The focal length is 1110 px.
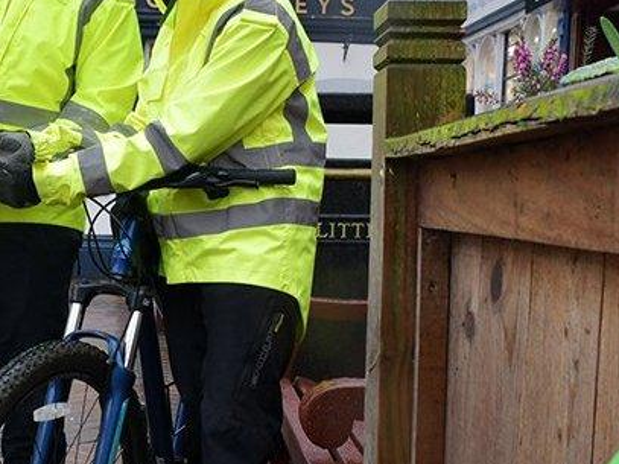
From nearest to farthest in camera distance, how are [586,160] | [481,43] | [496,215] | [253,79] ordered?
1. [586,160]
2. [496,215]
3. [253,79]
4. [481,43]

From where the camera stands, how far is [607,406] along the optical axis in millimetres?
1375

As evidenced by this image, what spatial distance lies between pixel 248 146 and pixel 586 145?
1436mm

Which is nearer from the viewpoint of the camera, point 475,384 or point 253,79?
point 475,384

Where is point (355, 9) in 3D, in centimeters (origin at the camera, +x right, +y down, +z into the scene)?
(57, -283, 1429)

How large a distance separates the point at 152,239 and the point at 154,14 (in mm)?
11821

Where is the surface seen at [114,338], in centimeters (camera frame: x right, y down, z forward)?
(-48, 26, 270)

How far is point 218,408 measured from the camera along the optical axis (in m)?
2.60

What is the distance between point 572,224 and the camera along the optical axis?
1402mm

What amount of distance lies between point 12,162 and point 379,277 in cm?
91

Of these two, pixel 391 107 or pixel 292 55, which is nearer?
pixel 391 107

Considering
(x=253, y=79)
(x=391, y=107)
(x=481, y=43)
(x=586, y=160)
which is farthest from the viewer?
(x=481, y=43)

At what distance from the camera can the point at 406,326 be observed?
2.06 metres

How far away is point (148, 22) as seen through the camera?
14.3 m

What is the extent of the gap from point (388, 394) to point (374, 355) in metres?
0.08

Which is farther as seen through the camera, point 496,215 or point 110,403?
point 110,403

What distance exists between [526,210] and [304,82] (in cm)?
129

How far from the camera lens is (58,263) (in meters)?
3.10

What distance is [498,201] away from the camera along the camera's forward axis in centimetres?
164

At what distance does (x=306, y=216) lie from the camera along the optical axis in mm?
2665

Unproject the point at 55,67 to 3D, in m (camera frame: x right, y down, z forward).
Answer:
(-0.70, -0.46, 3.02)

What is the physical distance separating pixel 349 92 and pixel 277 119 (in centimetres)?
223

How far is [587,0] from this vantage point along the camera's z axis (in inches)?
371
